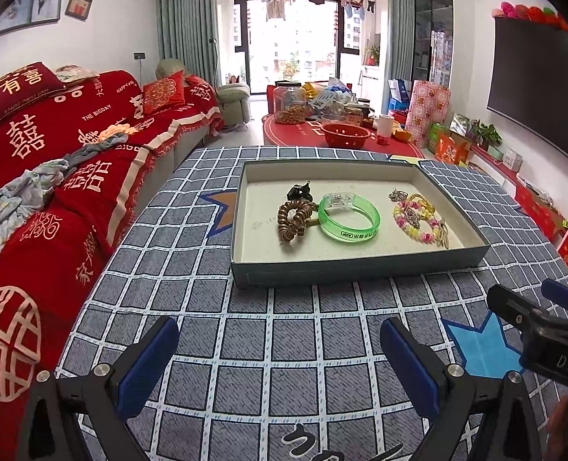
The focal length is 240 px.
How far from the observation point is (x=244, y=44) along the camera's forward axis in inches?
135.83

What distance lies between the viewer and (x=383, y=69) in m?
2.630

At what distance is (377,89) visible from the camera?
302.5 centimetres

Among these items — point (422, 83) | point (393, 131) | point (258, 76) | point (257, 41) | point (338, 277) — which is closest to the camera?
point (338, 277)

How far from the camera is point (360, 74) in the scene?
3.735 meters

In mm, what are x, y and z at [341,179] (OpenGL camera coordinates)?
(91, 82, -374)

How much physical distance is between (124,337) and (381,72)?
12.442ft

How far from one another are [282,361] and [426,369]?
0.396 feet

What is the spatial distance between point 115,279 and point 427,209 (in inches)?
15.99

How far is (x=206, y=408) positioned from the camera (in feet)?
0.424

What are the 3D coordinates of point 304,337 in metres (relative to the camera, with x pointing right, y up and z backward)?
(0.016, -0.083, -0.176)

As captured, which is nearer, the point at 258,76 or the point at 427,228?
the point at 427,228

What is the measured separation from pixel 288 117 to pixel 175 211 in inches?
37.61

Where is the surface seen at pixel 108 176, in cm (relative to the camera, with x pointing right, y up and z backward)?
(-67.7, 22.5, -75.2)

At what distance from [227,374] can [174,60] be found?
2945 millimetres

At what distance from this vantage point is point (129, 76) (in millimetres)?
1534

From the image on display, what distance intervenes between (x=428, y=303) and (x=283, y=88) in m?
1.161

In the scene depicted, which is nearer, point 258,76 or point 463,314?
point 463,314

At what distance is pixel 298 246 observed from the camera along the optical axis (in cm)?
25.3

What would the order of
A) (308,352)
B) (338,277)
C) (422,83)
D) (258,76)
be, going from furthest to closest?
(258,76), (422,83), (338,277), (308,352)

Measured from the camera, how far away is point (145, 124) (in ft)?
4.169

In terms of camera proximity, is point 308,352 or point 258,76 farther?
point 258,76

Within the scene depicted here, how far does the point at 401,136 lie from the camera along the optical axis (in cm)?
96.3
